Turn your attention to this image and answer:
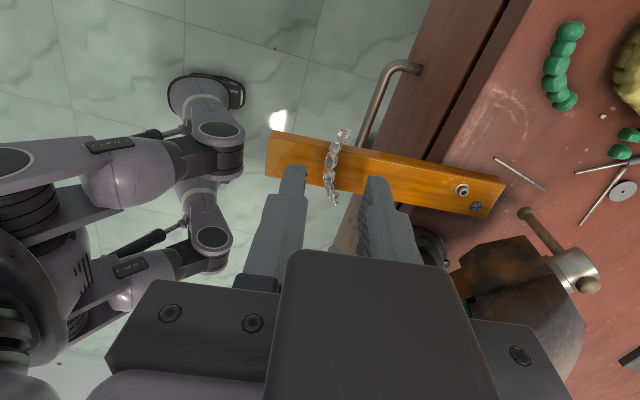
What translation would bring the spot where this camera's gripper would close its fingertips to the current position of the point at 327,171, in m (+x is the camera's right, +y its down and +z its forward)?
(-0.003, -0.012, 0.014)

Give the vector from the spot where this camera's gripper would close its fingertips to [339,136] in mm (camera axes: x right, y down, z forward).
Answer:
(4, -32, 13)

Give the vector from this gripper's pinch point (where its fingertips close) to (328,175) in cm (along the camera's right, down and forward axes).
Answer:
(-0.2, -1.0, 1.3)

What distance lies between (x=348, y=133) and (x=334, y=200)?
0.042m

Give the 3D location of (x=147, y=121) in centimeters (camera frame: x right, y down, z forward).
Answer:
(-61.9, -28.2, 107.8)

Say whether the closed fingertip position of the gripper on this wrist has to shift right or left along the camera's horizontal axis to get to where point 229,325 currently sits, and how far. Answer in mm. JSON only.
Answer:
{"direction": "left", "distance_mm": 26}

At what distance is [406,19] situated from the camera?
868 millimetres

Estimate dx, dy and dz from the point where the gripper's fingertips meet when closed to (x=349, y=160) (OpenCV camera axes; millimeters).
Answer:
(10, -19, 18)

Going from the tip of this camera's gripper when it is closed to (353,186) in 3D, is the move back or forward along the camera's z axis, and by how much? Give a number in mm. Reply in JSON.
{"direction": "forward", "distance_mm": 28}

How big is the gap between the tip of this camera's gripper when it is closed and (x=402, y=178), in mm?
49

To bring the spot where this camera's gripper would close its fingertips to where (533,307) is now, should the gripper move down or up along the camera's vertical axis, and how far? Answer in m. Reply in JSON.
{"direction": "down", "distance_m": 0.051}

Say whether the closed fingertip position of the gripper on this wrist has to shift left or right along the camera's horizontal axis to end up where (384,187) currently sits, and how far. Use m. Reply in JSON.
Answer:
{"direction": "right", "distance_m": 0.023}

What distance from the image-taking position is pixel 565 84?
15.2cm

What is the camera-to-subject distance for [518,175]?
188mm

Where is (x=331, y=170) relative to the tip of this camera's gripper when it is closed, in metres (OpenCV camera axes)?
(0.000, -0.013, 0.010)

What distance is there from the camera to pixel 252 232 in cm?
135.2

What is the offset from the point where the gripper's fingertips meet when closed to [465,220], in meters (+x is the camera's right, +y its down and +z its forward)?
(0.095, 0.018, 0.053)

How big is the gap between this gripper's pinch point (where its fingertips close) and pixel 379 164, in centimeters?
3.8
